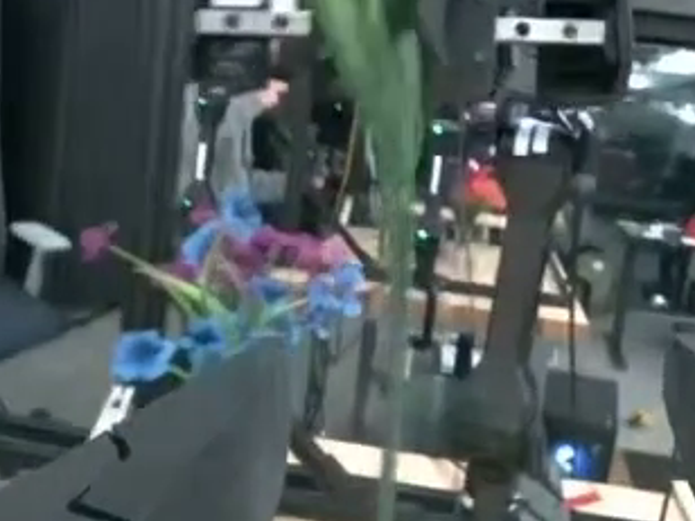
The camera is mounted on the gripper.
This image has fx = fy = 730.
Estimate the camera's range to the spot at pixel (662,179). Answer in centimeters. Round it. Reply in plain English.

Roughly 461 centimetres from the viewpoint.

Relative to the spot at pixel (278,301), how far back does the spot at pixel (639,95) sit (centimeters)? Round it. Reply in plain English.

Around 408 centimetres, I think.

What's the straight distance from the spot at pixel (662,179) over to the spot at pixel (55,321) (centimeters)? Round it. Reply in plain English.

Roughly 369 centimetres in a straight line.

Estimate the camera's range to the spot at pixel (657,213). Answer in centimeters. Round it. Reply in plain English.

Somewhere near 464 centimetres.

So how far away from us is the spot at pixel (680,136) in this picture (centimeters)? Round it. Reply in plain English.

Maybe 455 centimetres.

Depth-wise, the spot at pixel (55,321) or the spot at pixel (678,183): which comes first? Reply in plain English.

The spot at pixel (55,321), it seems.

